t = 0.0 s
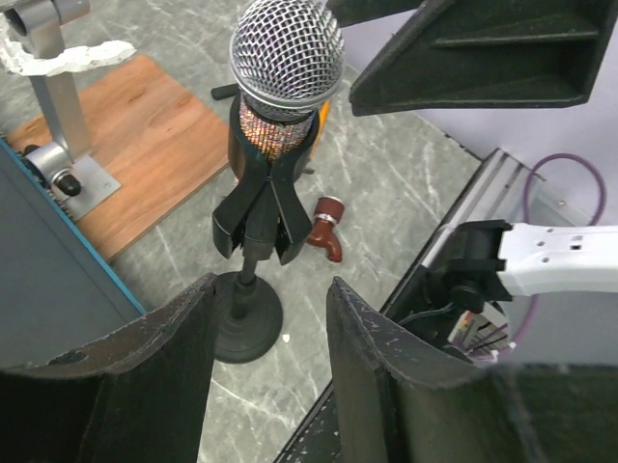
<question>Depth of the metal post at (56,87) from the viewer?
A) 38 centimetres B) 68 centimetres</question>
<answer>A)</answer>
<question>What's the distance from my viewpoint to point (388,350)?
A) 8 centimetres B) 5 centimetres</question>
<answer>A)</answer>
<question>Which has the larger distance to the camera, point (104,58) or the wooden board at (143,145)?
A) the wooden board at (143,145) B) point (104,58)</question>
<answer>A)</answer>
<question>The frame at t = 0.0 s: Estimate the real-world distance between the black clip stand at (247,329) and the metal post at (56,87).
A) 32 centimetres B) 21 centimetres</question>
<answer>A)</answer>
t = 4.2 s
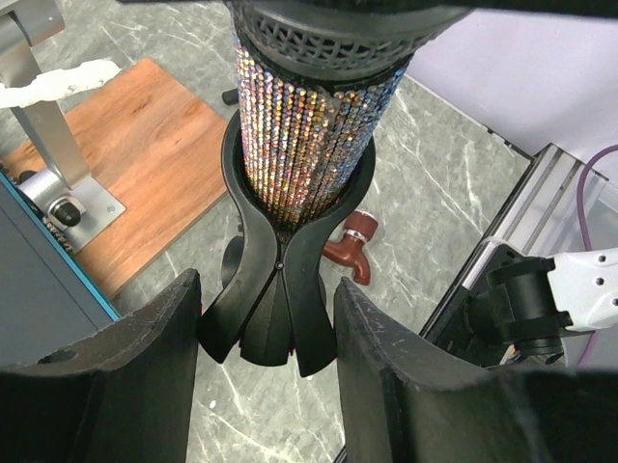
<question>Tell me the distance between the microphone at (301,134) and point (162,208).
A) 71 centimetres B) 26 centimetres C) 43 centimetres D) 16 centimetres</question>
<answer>C)</answer>
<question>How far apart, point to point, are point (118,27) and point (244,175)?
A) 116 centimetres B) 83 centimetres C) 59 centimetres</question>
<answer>C)</answer>
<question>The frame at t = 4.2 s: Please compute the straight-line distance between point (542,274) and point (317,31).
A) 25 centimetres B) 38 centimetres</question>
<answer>B)</answer>
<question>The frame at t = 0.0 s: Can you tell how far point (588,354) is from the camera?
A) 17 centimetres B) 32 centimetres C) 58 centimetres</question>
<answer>C)</answer>
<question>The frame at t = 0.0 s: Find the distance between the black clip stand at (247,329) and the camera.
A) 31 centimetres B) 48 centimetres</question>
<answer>B)</answer>
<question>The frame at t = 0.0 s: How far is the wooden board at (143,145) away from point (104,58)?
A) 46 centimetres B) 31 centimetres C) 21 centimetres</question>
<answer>C)</answer>
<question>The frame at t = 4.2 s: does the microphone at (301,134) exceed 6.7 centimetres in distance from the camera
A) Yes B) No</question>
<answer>A)</answer>
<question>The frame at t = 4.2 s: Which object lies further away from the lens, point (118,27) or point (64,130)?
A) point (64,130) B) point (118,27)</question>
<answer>B)</answer>
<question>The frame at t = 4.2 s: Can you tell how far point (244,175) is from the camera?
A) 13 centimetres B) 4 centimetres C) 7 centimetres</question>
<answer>A)</answer>
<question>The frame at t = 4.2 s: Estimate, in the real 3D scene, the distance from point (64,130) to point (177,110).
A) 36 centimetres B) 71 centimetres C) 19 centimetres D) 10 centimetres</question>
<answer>C)</answer>
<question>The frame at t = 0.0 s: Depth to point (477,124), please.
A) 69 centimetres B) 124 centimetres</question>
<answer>A)</answer>
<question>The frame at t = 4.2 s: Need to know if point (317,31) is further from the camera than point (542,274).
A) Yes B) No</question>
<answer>B)</answer>
